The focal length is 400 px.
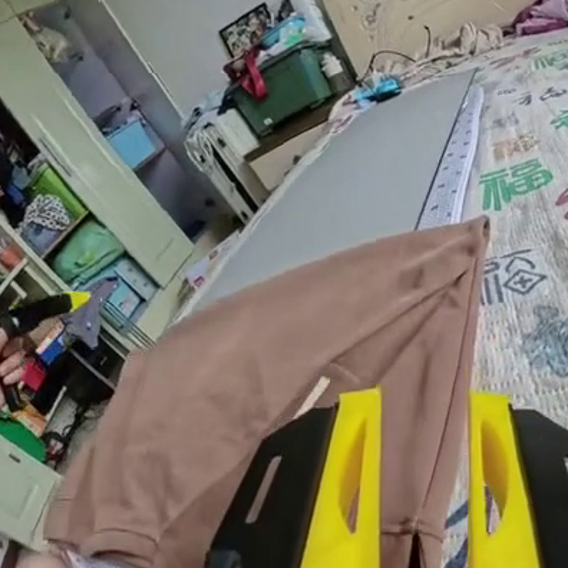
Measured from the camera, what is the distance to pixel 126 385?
72.9 cm

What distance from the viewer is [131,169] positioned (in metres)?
3.015

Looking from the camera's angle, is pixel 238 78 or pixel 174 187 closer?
pixel 238 78

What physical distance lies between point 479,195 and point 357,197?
299mm

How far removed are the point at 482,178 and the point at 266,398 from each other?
47.3cm

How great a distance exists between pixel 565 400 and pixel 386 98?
1.829 metres

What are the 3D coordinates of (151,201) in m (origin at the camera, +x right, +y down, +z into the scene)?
(-1.005, -0.638, 3.093)

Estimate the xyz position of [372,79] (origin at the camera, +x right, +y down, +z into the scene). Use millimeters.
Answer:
(368, -1044, 1942)

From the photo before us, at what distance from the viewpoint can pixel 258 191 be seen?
8.621 feet

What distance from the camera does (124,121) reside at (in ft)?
10.548

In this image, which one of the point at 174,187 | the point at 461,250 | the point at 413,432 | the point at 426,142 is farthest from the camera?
the point at 174,187

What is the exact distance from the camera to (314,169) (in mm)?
1268

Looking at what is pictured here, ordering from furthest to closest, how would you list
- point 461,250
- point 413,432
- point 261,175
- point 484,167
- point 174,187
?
point 174,187
point 261,175
point 484,167
point 461,250
point 413,432

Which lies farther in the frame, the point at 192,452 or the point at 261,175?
the point at 261,175

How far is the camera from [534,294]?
0.344 metres

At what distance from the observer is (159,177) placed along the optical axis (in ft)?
11.101

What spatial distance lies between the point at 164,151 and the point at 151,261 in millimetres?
992

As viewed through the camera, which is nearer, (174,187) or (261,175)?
(261,175)

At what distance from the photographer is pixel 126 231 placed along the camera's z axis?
289.0 cm

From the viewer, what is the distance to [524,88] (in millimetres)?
911

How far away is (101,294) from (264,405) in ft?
6.204

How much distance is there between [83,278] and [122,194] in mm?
649

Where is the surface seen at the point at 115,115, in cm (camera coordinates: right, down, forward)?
(-143.0, -141.4, 324.5)
